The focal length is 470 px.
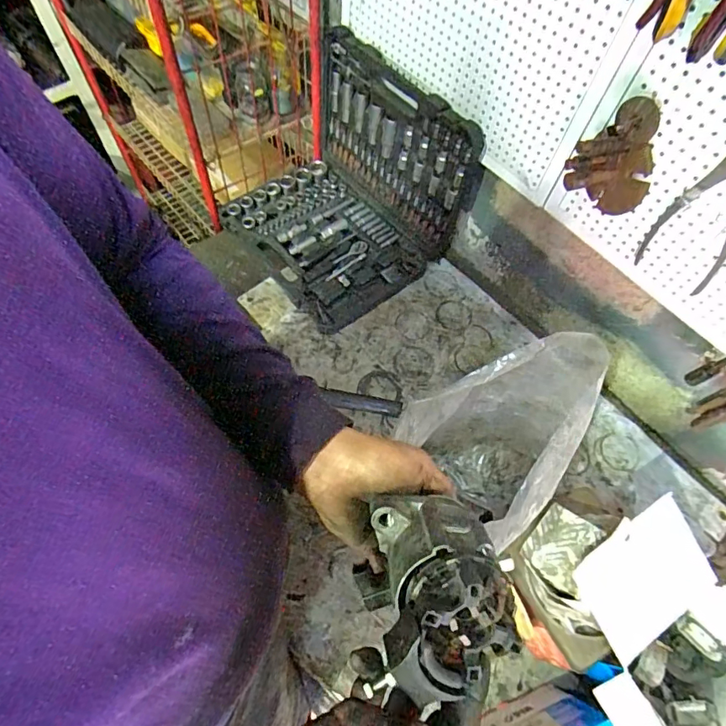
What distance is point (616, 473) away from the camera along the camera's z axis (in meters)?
0.820

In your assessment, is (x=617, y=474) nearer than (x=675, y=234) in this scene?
No

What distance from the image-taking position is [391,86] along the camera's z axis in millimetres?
809

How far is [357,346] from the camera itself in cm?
90.1

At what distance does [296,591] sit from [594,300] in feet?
2.276

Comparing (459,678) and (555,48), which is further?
(555,48)

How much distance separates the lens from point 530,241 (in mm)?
858

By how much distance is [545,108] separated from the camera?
64.7 cm

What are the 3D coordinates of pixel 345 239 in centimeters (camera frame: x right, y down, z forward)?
(-3.6, -25.6, 97.9)

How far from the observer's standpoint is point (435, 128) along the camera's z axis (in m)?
0.787

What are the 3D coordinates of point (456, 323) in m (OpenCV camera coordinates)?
(0.188, -0.078, 0.942)

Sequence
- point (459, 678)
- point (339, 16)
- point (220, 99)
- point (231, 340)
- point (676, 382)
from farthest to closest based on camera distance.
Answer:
point (220, 99) > point (339, 16) > point (676, 382) > point (231, 340) > point (459, 678)

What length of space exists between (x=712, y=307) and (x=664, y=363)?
0.176 metres

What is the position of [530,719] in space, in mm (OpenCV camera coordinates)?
(214, 455, 599)

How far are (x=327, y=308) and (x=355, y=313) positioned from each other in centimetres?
5.5

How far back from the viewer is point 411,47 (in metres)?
0.773

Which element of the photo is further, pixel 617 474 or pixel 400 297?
pixel 400 297

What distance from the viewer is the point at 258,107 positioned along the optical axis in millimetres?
979

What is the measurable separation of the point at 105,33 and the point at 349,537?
4.421 feet

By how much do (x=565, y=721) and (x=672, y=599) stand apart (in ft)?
0.662

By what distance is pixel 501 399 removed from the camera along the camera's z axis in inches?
24.67

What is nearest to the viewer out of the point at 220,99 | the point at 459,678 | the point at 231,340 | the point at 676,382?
the point at 459,678

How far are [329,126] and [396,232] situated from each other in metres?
0.275
